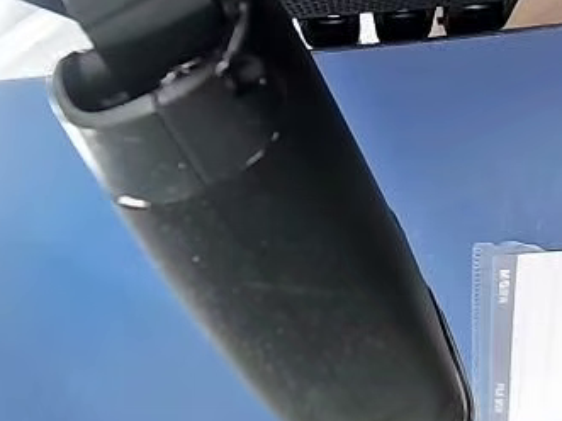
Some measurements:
(1) Work out which of the point at (340, 384) and the point at (386, 90) is closer to the camera.
Solution: The nearer one is the point at (340, 384).
(2) Estimate the distance between the camera and the point at (403, 314). Roughly is fine.
Solution: It's 0.07 m away.
(3) Distance of the point at (252, 87) from camera < 0.03 m? Reply YES or NO.
Solution: NO
(4) Estimate how far from the lens the point at (343, 252) is. Roughly is fine.
Solution: The camera is 0.06 m from the point at (343, 252).
(5) Tell me how far it is between the point at (403, 314) and the point at (252, 87). Roughly is fine.
Solution: Roughly 0.04 m in a straight line.
(6) Need depth of the point at (386, 415) from the camera. Roughly is fine.
Solution: The depth is 0.07 m.
